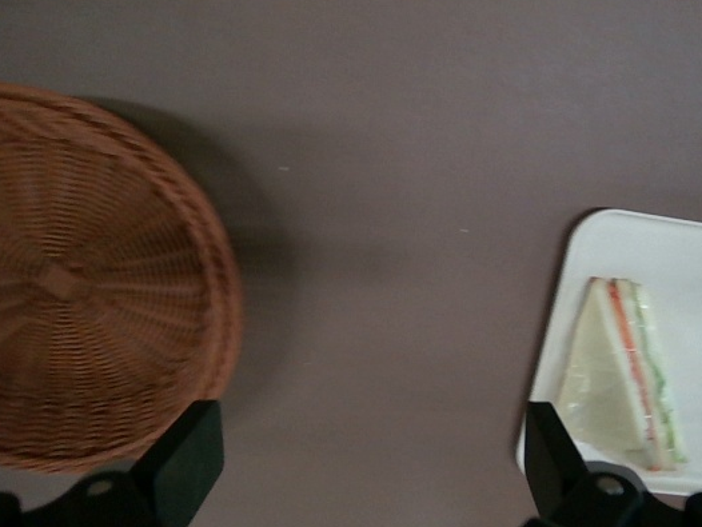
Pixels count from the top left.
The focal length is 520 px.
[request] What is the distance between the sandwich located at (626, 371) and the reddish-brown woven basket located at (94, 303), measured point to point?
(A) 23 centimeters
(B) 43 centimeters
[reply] B
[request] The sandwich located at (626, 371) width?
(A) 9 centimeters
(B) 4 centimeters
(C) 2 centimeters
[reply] A
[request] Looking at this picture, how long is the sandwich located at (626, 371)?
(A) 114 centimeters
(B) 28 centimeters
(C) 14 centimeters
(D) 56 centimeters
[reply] C
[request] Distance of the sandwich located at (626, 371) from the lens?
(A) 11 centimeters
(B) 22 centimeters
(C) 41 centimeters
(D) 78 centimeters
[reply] C
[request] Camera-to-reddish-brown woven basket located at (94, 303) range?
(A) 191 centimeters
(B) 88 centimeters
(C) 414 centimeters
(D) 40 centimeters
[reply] D
